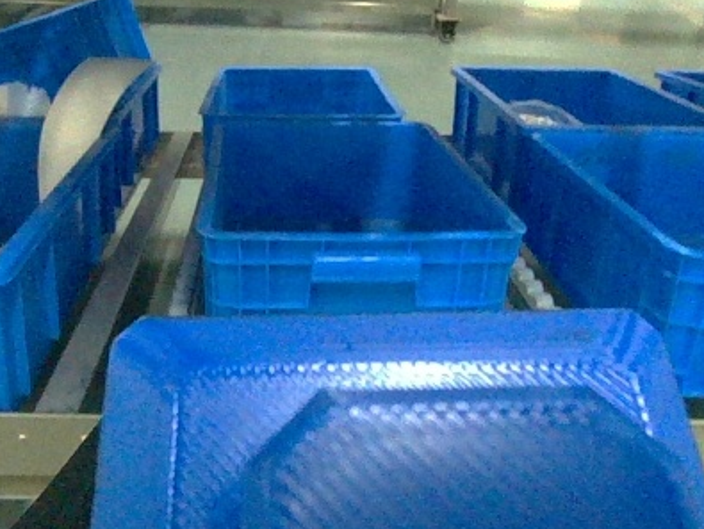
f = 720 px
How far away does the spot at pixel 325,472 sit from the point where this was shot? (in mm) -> Around 68 millimetres
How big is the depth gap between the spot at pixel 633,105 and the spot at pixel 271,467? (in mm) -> Around 1357 millimetres
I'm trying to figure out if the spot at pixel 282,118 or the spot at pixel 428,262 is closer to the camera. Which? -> The spot at pixel 428,262
